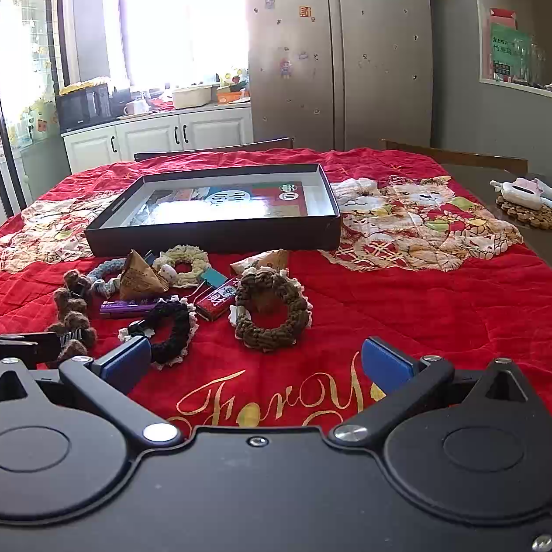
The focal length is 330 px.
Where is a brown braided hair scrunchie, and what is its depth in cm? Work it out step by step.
Location: (265, 278)
Edge pixels: (272, 350), (274, 270)
Span in pixels = √((274 - 272)² + (350 - 270)²) = 80 px
Actual span ≈ 6.5 cm
Depth = focal length × actual span / span in pixels = 330 × 6.5 / 80 = 26.8 cm
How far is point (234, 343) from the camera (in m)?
0.26
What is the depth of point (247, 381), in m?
0.22
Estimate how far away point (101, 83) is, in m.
1.71
